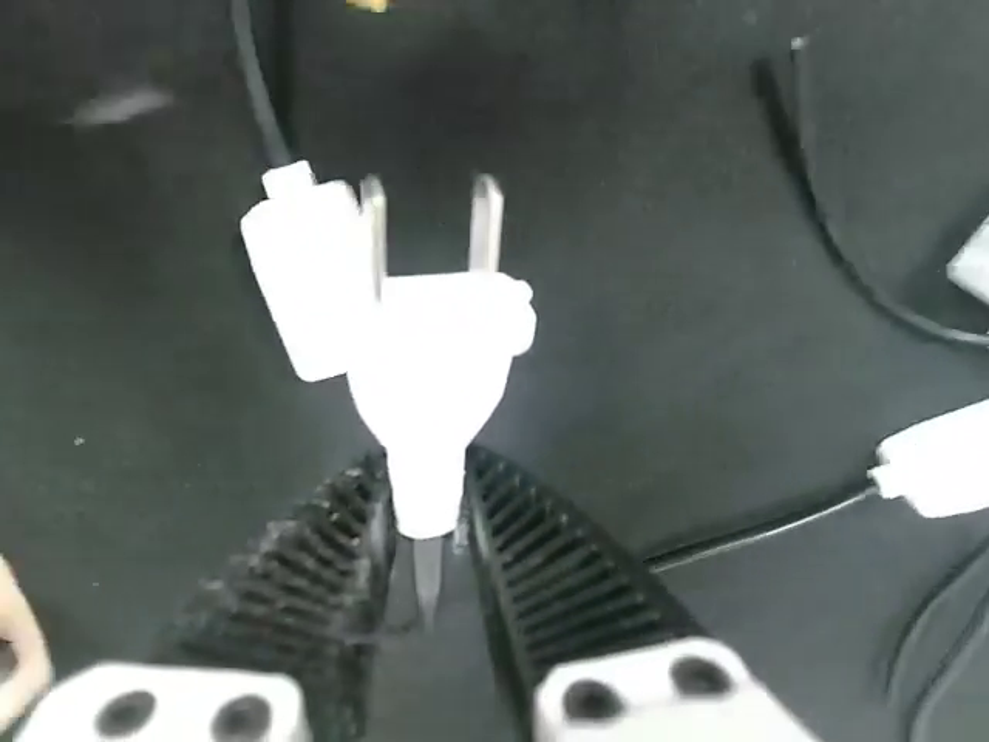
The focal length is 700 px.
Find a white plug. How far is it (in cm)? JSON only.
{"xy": [932, 467], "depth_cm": 24.2}
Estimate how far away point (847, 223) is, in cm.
21.8
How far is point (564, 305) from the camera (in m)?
0.218
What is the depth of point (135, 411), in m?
0.216
